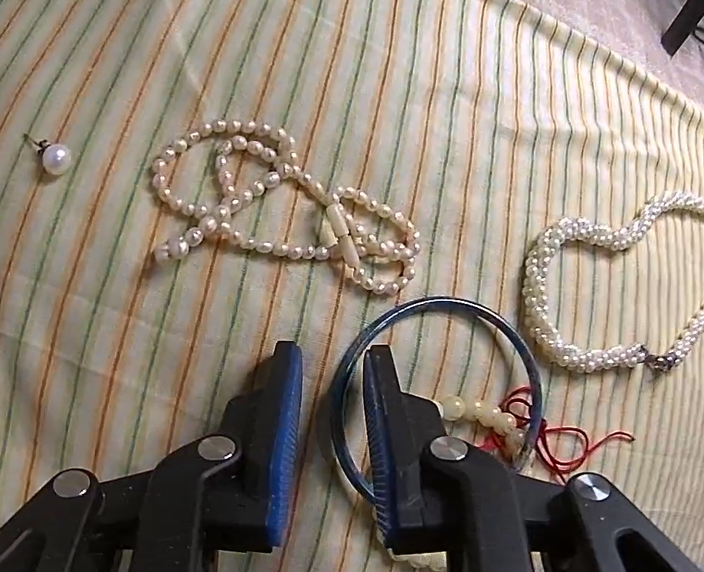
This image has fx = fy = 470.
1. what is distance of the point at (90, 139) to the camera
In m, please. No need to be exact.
about 0.11 metres
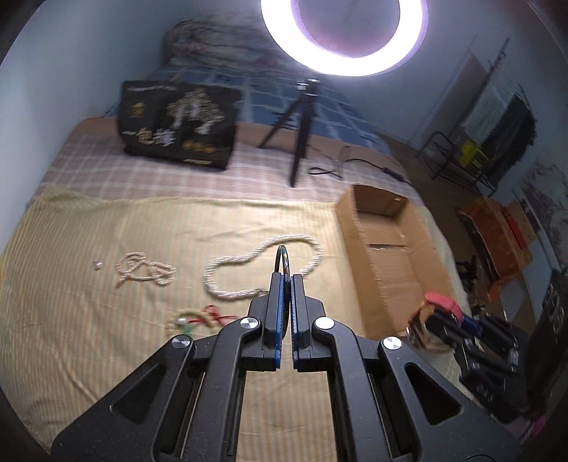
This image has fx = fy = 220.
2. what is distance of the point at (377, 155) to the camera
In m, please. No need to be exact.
about 0.63 metres
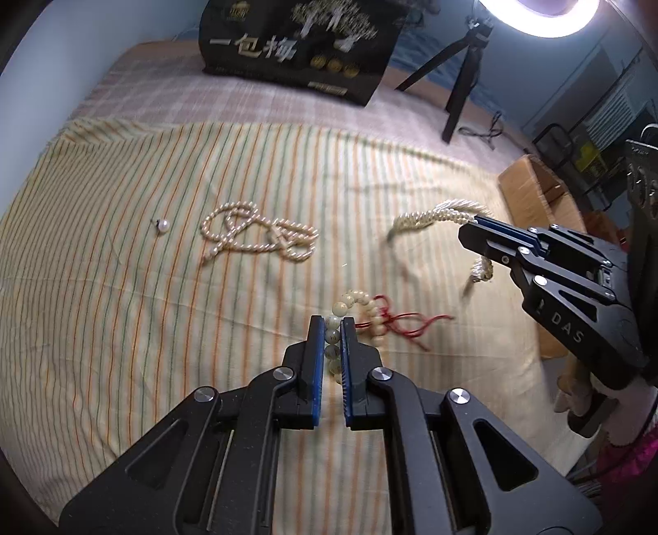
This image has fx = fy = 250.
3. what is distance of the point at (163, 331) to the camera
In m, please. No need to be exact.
about 0.12 metres
